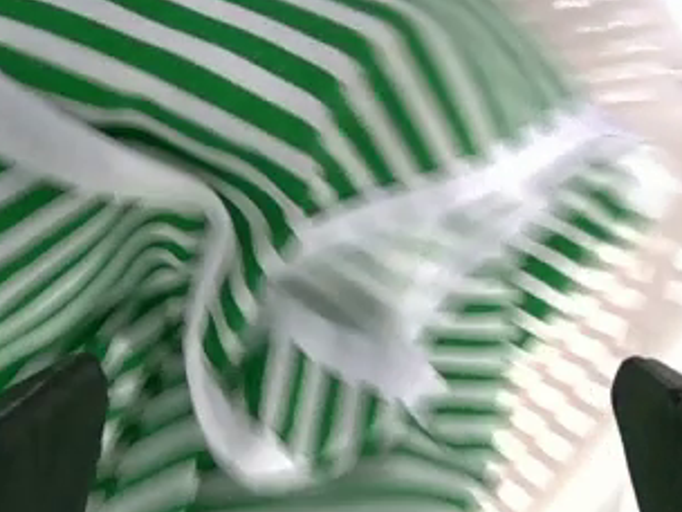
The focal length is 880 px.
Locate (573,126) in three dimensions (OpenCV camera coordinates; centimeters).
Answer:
(5.5, -3.1, 20.6)

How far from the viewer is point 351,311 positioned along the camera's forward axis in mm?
192

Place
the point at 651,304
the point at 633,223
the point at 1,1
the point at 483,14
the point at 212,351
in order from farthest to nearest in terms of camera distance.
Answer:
1. the point at 651,304
2. the point at 633,223
3. the point at 483,14
4. the point at 212,351
5. the point at 1,1

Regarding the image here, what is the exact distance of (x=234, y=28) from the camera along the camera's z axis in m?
0.157

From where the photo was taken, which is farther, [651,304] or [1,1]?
[651,304]

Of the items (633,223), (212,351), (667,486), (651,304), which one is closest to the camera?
(667,486)

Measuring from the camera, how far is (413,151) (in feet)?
0.598

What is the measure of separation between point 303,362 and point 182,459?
1.20 inches

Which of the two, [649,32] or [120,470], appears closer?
[120,470]

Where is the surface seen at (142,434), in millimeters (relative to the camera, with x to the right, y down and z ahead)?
(-38, 35, 171)

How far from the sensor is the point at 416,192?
18.8cm

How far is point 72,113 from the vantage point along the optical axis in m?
0.155

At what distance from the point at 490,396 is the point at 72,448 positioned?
0.410 feet

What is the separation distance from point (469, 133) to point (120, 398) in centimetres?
9.0

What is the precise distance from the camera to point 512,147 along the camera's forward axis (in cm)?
19.5

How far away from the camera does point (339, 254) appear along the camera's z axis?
185mm

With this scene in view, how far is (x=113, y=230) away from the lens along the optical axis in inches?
6.33

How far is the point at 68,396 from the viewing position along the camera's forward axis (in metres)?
0.131

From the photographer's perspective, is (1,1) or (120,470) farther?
(120,470)

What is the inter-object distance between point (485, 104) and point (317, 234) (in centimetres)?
4.8

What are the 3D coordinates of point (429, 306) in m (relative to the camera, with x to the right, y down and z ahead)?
(0.021, 0.012, 0.208)

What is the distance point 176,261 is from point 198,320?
0.012 m

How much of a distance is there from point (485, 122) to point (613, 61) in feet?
0.313
